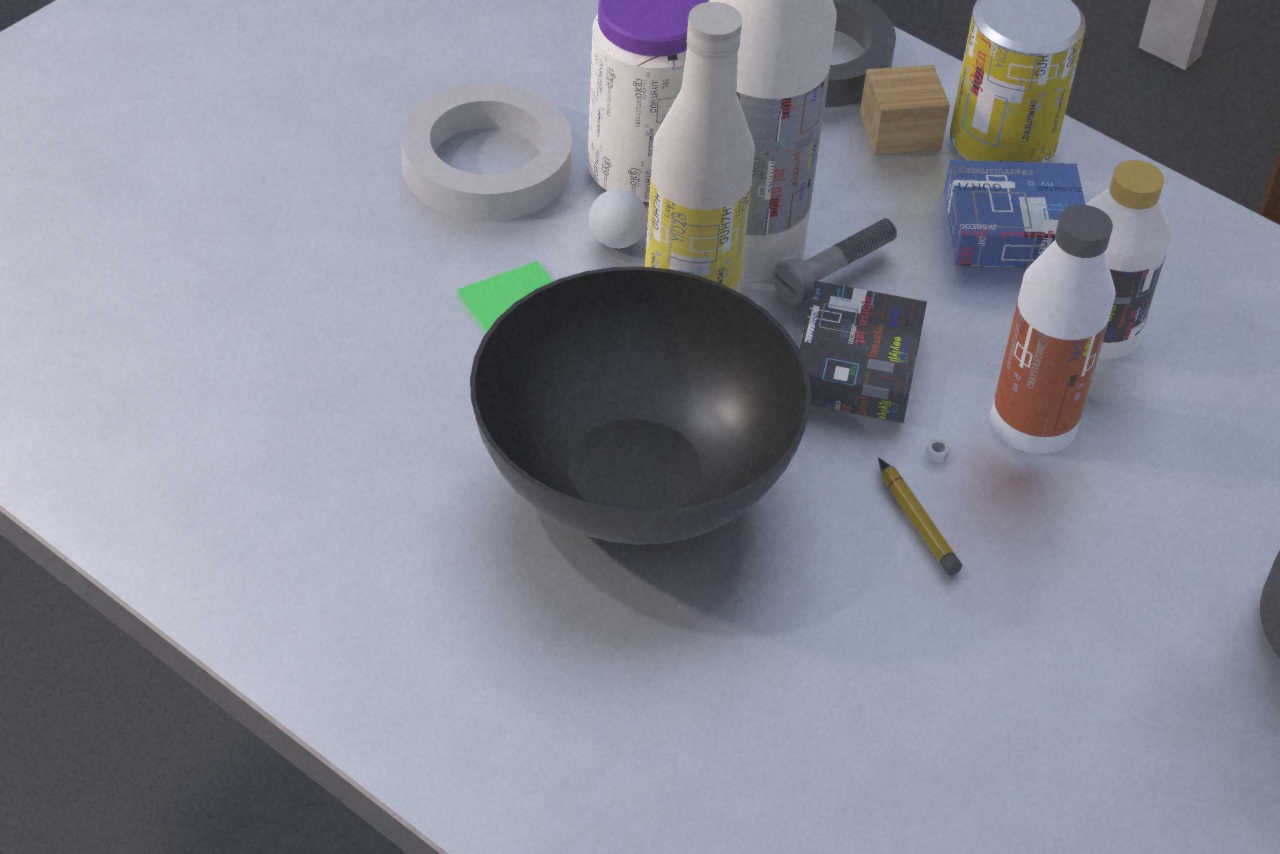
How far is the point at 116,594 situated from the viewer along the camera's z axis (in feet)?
4.041

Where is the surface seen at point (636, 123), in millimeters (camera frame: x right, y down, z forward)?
(-2, -194, 1417)

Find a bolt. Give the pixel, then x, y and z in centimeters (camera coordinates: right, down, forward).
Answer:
(804, 274), at (10.3, -9.6, 139.3)

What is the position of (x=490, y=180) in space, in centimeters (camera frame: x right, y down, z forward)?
(-9.8, -16.1, 144.4)

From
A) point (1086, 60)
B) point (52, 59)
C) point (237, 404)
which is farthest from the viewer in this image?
point (1086, 60)

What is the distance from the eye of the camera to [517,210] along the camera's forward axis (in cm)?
145.2

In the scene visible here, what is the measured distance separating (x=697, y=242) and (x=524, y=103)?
0.240 metres

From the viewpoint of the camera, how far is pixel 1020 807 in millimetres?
1165

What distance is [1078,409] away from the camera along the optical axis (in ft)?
4.325

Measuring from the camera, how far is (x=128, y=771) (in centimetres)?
207.0

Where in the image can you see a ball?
[618, 218]

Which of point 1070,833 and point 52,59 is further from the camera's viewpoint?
point 52,59

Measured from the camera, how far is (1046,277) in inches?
49.24

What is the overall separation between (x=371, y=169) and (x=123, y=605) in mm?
387

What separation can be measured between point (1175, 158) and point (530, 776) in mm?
1811

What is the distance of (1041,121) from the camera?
1474mm

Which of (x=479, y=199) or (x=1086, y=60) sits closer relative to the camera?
(x=479, y=199)

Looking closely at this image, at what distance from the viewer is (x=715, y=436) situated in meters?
1.322

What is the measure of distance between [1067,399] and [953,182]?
218mm
